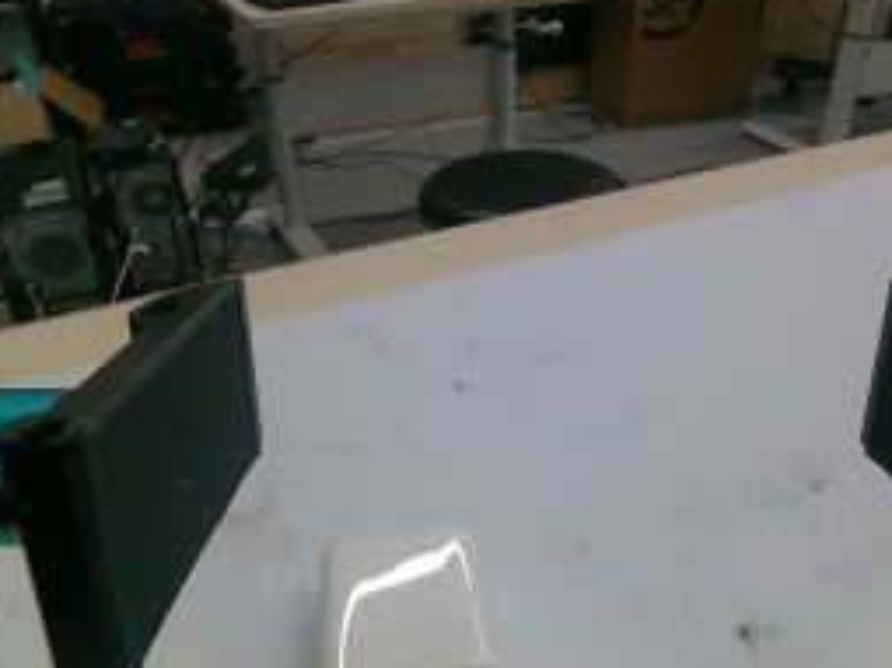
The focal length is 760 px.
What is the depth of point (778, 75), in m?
2.979
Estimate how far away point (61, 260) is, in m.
1.356
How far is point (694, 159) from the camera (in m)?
2.439
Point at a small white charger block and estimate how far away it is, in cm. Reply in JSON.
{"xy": [407, 627], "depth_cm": 20.4}
